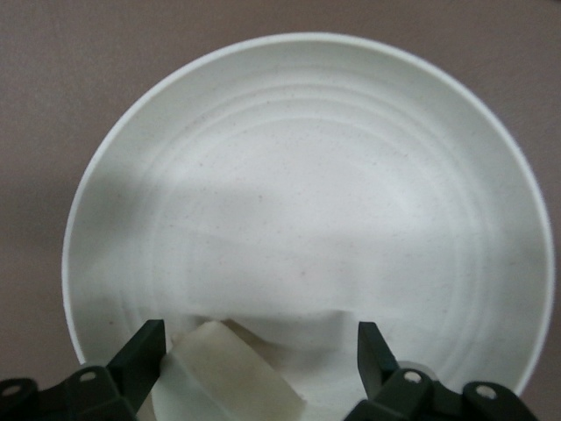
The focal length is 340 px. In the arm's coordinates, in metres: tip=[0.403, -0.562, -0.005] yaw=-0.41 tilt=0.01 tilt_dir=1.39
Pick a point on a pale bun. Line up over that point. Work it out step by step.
Pale bun: at (230, 379)
Spot straight below the gripper: (261, 342)
Gap right in the image ≈ -0.009 m
Gap up in the image ≈ 0.001 m
Image right, in the arm's axes = (cos(yaw), sin(yaw)) = (cos(-0.41), sin(-0.41)) = (0.917, -0.399)
Image up, in the arm's axes = (-sin(yaw), cos(yaw)) = (0.399, 0.917)
Move = gap right × image right + gap up × image up = -0.009 × (0.917, -0.399) + 0.001 × (0.399, 0.917) = (-0.008, 0.005) m
Goal = tip + move = (0.403, -0.562) + (-0.008, 0.005) = (0.395, -0.557) m
Length of the move = √((-0.008)² + 0.005²) = 0.009 m
Lined up to begin with (within 0.02 m)? 0.009 < 0.02, so yes
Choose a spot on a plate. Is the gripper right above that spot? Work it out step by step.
Plate: at (316, 202)
Spot straight below the gripper: (261, 342)
Gap right in the image ≈ 0.026 m
Gap up in the image ≈ 0.068 m
Image right, in the arm's axes = (cos(yaw), sin(yaw)) = (cos(-0.41), sin(-0.41)) = (0.917, -0.399)
Image up, in the arm's axes = (-sin(yaw), cos(yaw)) = (0.399, 0.917)
Move = gap right × image right + gap up × image up = 0.026 × (0.917, -0.399) + 0.068 × (0.399, 0.917) = (0.051, 0.052) m
Goal = tip + move = (0.403, -0.562) + (0.051, 0.052) = (0.454, -0.510) m
Length of the move = √(0.051² + 0.052²) = 0.073 m
Lined up (within 0.02 m)? 0.073 ≥ 0.02, so no
